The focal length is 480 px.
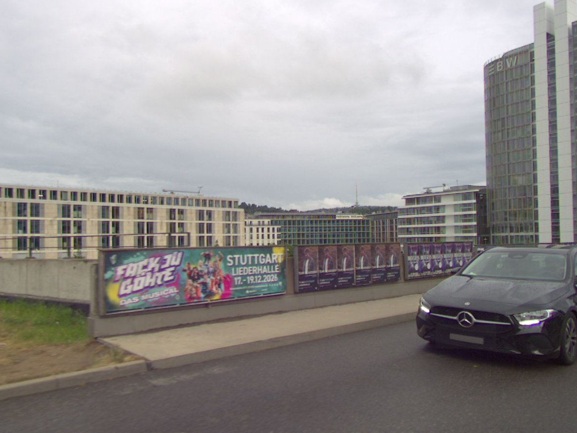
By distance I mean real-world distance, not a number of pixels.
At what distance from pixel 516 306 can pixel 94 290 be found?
5.37m

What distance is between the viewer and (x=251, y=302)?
8364mm

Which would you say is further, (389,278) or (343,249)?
(389,278)

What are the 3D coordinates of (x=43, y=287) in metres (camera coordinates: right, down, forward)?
(-5.22, 1.45, 9.70)

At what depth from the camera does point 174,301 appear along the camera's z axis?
23.3ft

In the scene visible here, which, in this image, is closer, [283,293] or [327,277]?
[283,293]

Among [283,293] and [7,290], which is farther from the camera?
[7,290]

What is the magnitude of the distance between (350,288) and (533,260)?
334cm

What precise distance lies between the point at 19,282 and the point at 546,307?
32.6 ft

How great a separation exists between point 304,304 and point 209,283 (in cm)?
240

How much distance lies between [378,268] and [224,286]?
4416mm

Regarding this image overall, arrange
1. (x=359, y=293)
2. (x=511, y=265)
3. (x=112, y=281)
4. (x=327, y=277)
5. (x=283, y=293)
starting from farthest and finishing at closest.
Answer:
(x=359, y=293)
(x=327, y=277)
(x=283, y=293)
(x=511, y=265)
(x=112, y=281)

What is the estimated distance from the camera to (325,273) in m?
9.73

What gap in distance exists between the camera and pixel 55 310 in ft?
27.8

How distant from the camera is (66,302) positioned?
8.38 metres

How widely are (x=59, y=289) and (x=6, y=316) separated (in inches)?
49.5

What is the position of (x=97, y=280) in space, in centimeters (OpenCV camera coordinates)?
(-264, 86, 637)

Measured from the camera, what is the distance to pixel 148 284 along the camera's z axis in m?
6.83

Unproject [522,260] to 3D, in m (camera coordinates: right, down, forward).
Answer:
(3.72, 0.68, 8.28)

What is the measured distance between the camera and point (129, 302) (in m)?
6.58

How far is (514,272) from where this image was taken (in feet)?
27.0

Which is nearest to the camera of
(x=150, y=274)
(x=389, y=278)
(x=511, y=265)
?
(x=150, y=274)

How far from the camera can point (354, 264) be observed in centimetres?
1050
